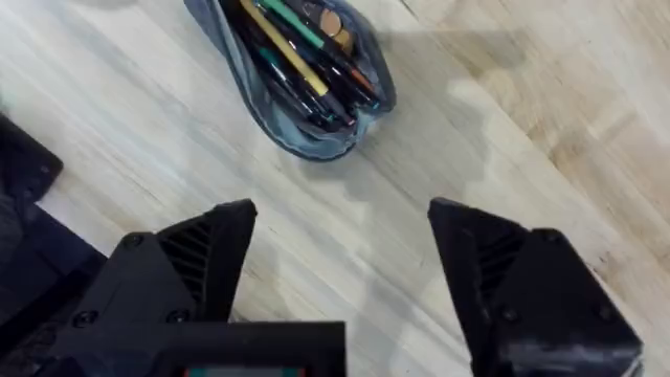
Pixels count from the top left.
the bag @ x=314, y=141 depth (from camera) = 35 cm
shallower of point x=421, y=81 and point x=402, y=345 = point x=421, y=81
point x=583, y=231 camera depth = 43 cm
